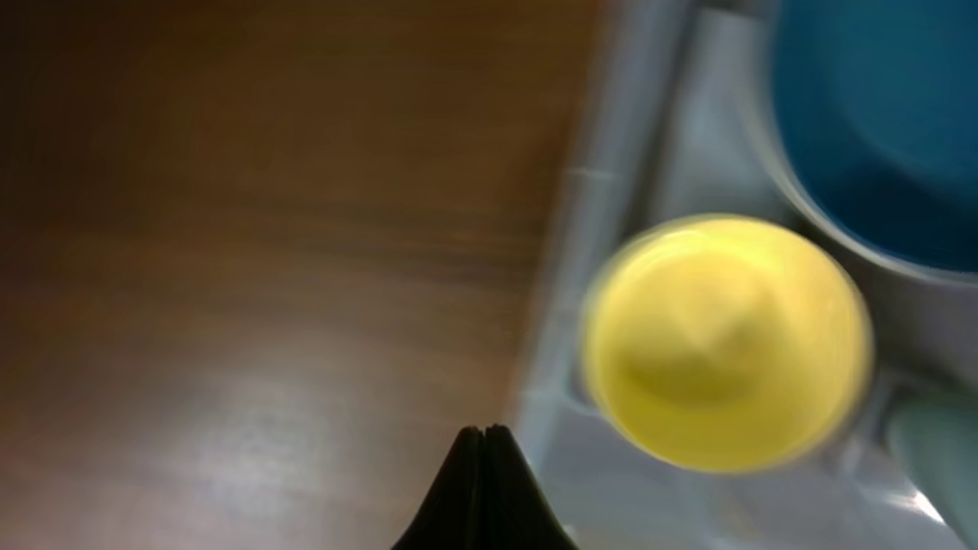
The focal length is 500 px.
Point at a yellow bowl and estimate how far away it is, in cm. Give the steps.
Pixel: (728, 349)
Edges: (726, 216), (726, 471)
Size in pixels = 471 - 216 = 255 px
Real size: about 13.4 cm
Distance from the camera = focal length * real size / size in pixels = 500 * 13.4 / 255 = 26.3 cm
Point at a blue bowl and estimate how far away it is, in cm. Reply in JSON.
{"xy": [874, 58], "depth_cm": 24.1}
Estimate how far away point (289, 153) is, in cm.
33.3
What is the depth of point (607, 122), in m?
0.29
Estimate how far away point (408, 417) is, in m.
0.34
